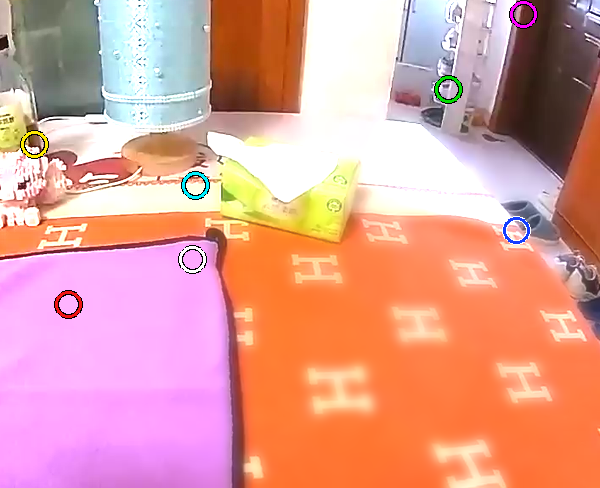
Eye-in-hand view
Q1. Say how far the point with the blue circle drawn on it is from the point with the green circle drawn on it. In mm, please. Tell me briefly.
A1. 2684 millimeters or so.

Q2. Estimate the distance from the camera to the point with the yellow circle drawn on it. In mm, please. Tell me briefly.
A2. 583 millimeters, roughly.

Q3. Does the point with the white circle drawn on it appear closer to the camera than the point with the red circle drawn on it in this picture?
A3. No

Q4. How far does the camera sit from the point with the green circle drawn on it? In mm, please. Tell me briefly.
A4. Roughly 3060 millimeters from the viewpoint.

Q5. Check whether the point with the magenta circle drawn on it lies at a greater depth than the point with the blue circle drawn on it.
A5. Yes

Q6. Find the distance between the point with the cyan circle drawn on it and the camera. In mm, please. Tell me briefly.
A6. Its depth is about 623 millimeters.

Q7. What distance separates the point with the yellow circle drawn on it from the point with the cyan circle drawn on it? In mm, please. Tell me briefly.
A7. approx 212 millimeters

